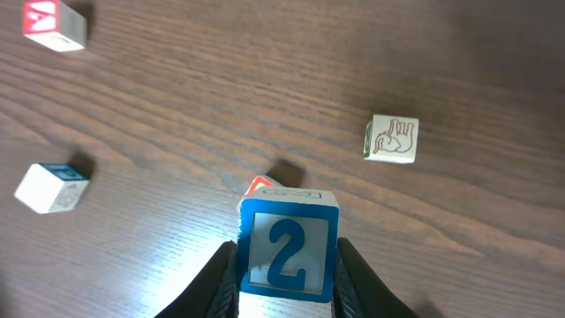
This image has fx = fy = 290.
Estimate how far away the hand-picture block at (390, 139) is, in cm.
19.7
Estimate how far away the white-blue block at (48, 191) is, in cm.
23.4
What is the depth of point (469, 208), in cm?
21.2
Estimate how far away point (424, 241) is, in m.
0.215
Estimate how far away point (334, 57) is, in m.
0.232
